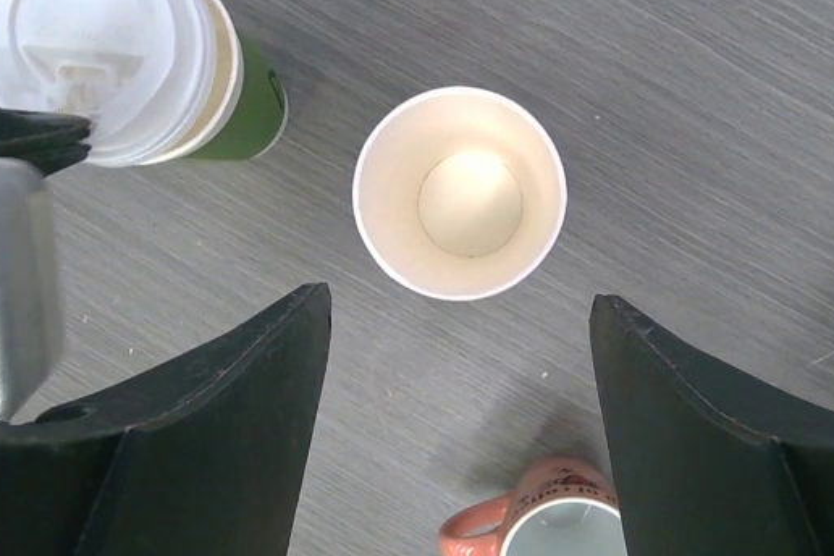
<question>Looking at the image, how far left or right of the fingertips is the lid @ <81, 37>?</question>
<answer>0.148 metres left to line up with the lid @ <81, 37>.</answer>
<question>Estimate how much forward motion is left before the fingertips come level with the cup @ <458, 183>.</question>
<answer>Roughly 0.176 metres.</answer>
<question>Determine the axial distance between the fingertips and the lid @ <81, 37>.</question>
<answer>It's 0.130 metres.</answer>
